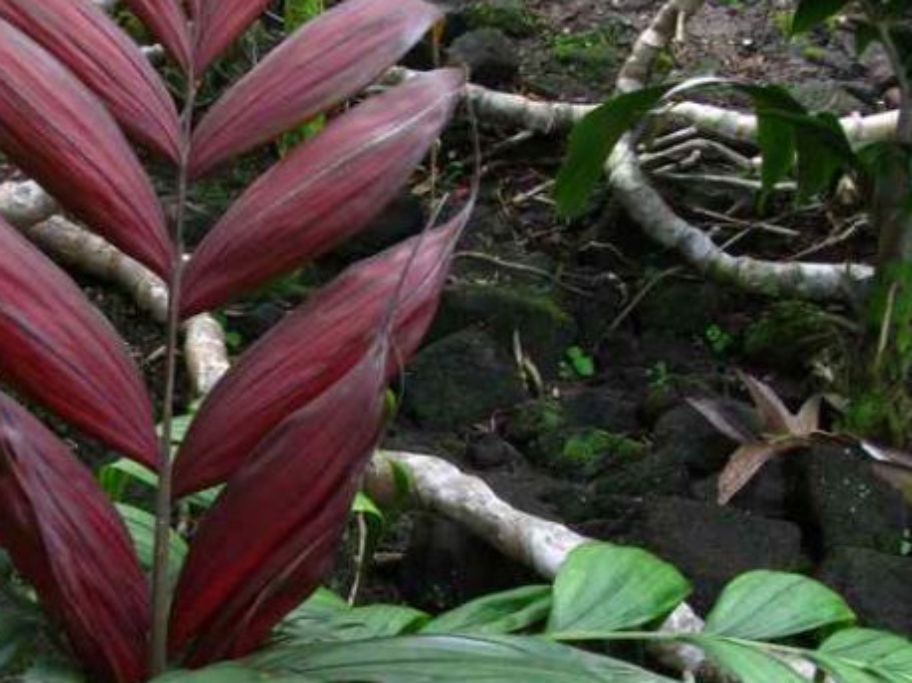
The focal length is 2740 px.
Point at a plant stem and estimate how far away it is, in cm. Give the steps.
Pixel: (168, 413)
Opposite edges: (154, 672), (188, 74)
Size in the image = sqrt((188 - 154)**2 + (672 - 74)**2) = 599 px
Physical size ~ 26.4 cm
Distance from the camera = focal length * physical size / size in the image = 2740 * 26.4 / 599 = 120.8 cm
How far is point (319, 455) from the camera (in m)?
1.12
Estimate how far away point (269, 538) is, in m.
1.14
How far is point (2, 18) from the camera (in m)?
1.19
